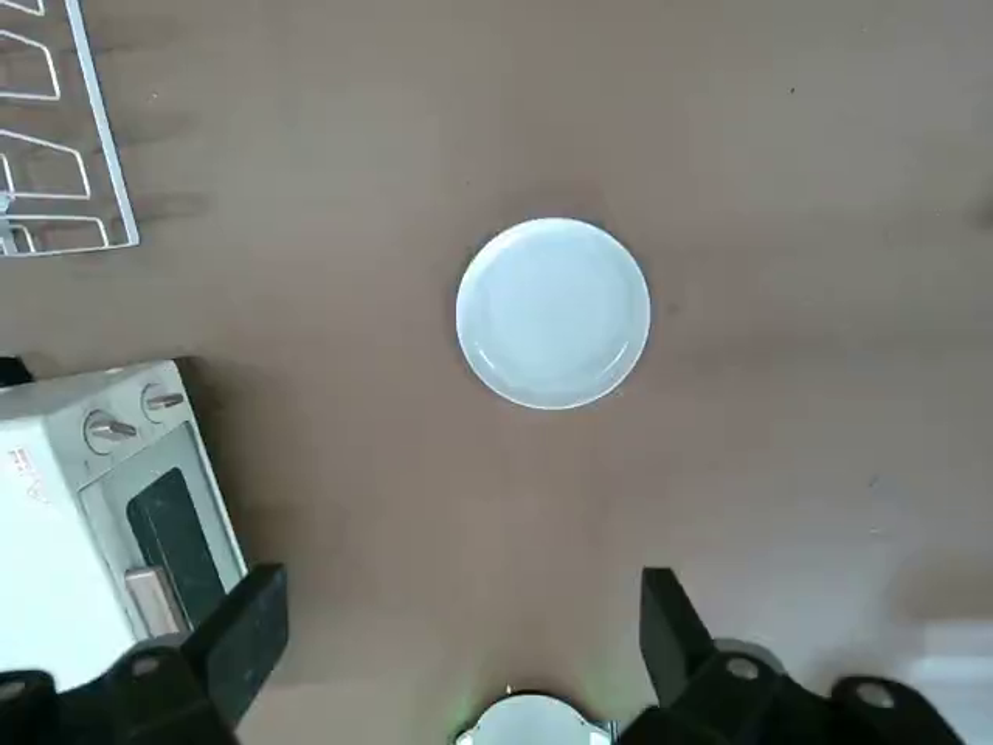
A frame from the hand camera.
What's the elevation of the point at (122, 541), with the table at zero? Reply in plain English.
The point at (122, 541) is 6.9 inches above the table.

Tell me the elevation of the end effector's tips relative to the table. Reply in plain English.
To bring its tips level with the table, the hand must descend 18.0 inches.

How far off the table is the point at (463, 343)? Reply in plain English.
Relative to the table, the height of the point at (463, 343) is 0.6 inches.

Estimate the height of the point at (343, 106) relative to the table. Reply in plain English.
The point at (343, 106) is 0.0 inches above the table.

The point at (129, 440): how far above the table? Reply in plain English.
Relative to the table, the height of the point at (129, 440) is 5.1 inches.

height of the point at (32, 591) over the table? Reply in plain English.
Measured up from the table, the point at (32, 591) is at 8.1 inches.

